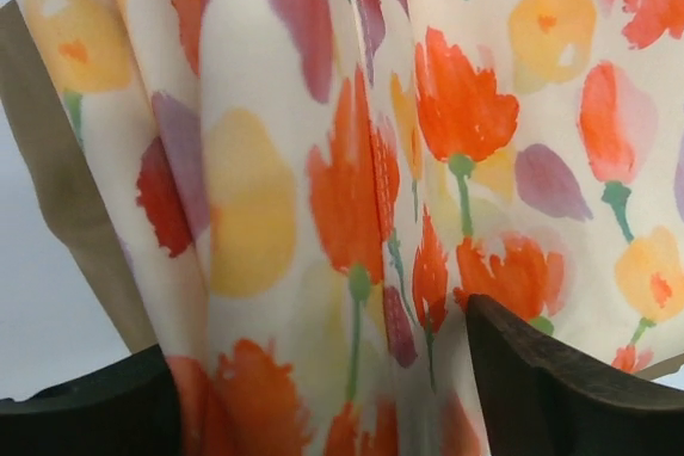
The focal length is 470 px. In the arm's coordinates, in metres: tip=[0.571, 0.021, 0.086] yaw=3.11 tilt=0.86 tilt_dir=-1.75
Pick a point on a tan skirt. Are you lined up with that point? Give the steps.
Tan skirt: at (54, 184)
Spot straight below the gripper: (367, 302)
Offset right in the picture: about -0.117 m
Offset up in the picture: about 0.042 m
Picture right, in the arm's axes = (cos(yaw), sin(yaw)) = (cos(3.11), sin(3.11)) = (-1.000, 0.032)
Picture up, in the arm's axes = (-sin(yaw), cos(yaw)) = (-0.032, -1.000)
Move = offset right * picture right + offset up * picture up = -0.117 * (-1.000, 0.032) + 0.042 * (-0.032, -1.000) = (0.116, -0.046) m
Goal = tip + move = (0.571, 0.021) + (0.116, -0.046) = (0.687, -0.025) m
Length of the move = sqrt(0.116^2 + (-0.046)^2) = 0.125 m
Lined up (within 0.02 m)? 0.125 >= 0.02, so no
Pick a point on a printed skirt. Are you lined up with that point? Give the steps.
Printed skirt: at (394, 173)
Spot straight below the gripper: (367, 302)
Offset right in the picture: about 0.004 m
Offset up in the picture: about 0.037 m
Picture right, in the arm's axes = (cos(yaw), sin(yaw)) = (cos(3.11), sin(3.11)) = (-1.000, 0.032)
Picture up, in the arm's axes = (-sin(yaw), cos(yaw)) = (-0.032, -1.000)
Move = offset right * picture right + offset up * picture up = 0.004 * (-1.000, 0.032) + 0.037 * (-0.032, -1.000) = (-0.005, -0.037) m
Goal = tip + move = (0.571, 0.021) + (-0.005, -0.037) = (0.566, -0.016) m
Length of the move = sqrt((-0.005)^2 + (-0.037)^2) = 0.037 m
Lined up (within 0.02 m)? 0.037 >= 0.02, so no
